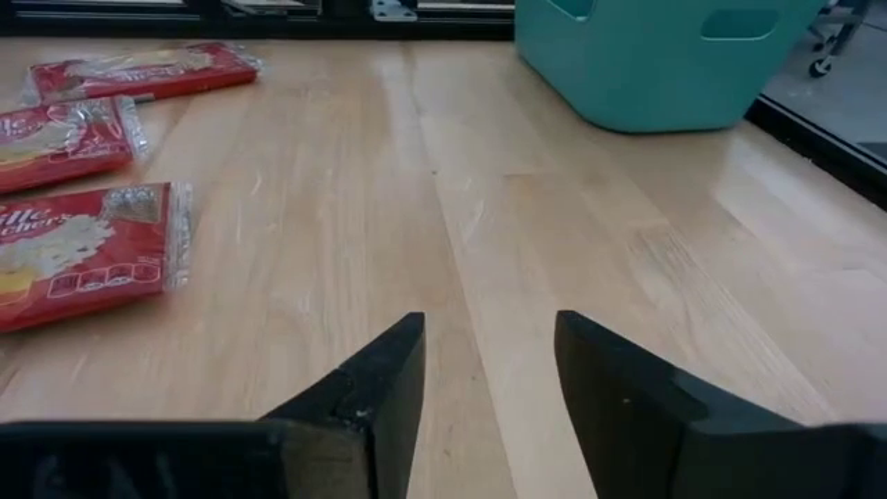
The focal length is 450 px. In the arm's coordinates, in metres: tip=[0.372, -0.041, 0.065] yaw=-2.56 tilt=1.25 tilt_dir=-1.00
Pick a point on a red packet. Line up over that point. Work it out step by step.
Red packet: pixel (196, 68)
Where the gripper would land: (467, 472)
Offset right in the image ≈ -0.232 m
Offset up in the image ≈ 0.333 m
Image right, in the arm's axes = (cos(yaw), sin(yaw)) = (cos(-2.56), sin(-2.56)) = (-0.836, -0.549)
Image up, in the arm's axes = (-sin(yaw), cos(yaw)) = (0.549, -0.836)
Move = offset right * image right + offset up * image up = -0.232 * (-0.836, -0.549) + 0.333 * (0.549, -0.836) = (0.377, -0.151) m
Goal = tip + move = (0.372, -0.041) + (0.377, -0.151) = (0.749, -0.192) m
Distance to move = sqrt(0.377^2 + (-0.151)^2) = 0.406 m
Lined up to begin with (within 0.02 m)? 0.406 >= 0.02, so no
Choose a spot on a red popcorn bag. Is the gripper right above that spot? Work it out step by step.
Red popcorn bag: pixel (93, 244)
Where the gripper would land: (467, 472)
Offset right in the image ≈ -0.177 m
Offset up in the image ≈ 0.091 m
Image right, in the arm's axes = (cos(yaw), sin(yaw)) = (cos(-2.56), sin(-2.56)) = (-0.836, -0.549)
Image up, in the arm's axes = (-sin(yaw), cos(yaw)) = (0.549, -0.836)
Move = offset right * image right + offset up * image up = -0.177 * (-0.836, -0.549) + 0.091 * (0.549, -0.836) = (0.198, 0.021) m
Goal = tip + move = (0.372, -0.041) + (0.198, 0.021) = (0.570, -0.020) m
Distance to move = sqrt(0.198^2 + 0.021^2) = 0.199 m
Lined up (within 0.02 m)? 0.199 >= 0.02, so no
